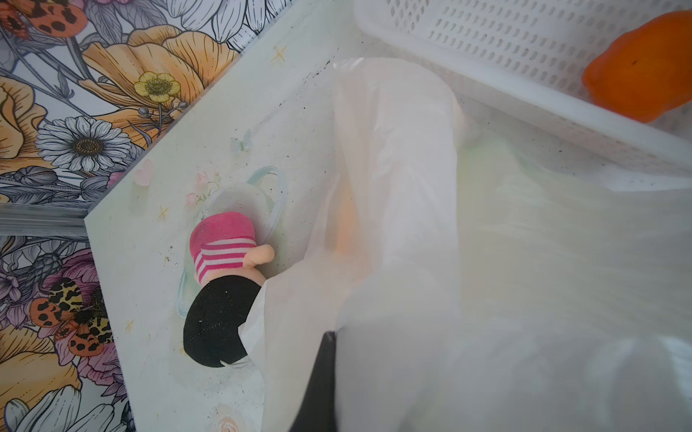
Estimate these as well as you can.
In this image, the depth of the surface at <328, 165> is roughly 33.9 cm.
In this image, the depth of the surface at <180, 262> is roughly 41.2 cm.
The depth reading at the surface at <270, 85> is 38.8 cm.
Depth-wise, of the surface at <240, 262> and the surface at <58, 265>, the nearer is the surface at <240, 262>.
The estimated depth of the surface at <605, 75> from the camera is 20.2 cm.
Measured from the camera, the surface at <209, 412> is 36.1 cm away.
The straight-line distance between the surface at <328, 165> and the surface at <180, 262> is 30.0 cm.
